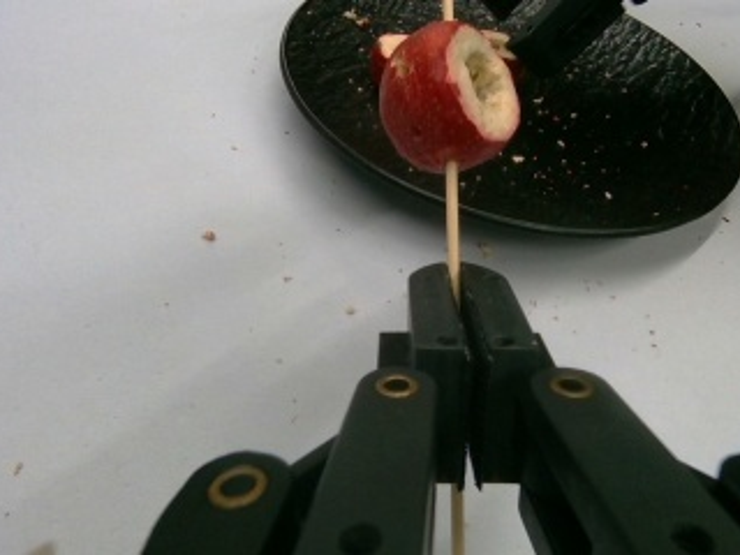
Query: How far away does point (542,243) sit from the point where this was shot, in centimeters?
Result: 18.8
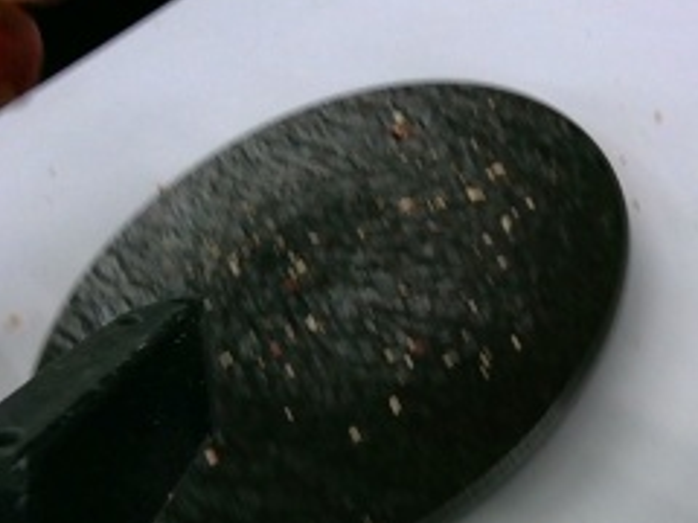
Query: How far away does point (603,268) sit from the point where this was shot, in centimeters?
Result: 16.6
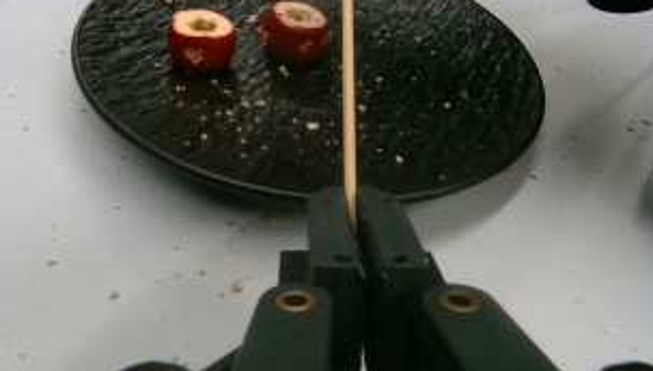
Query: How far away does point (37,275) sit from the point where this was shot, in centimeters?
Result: 13.7
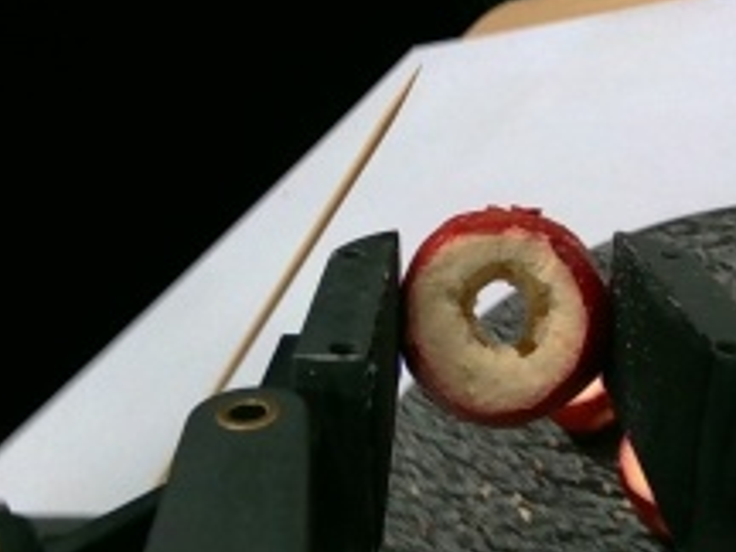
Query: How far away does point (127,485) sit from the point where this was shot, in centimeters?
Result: 36.6
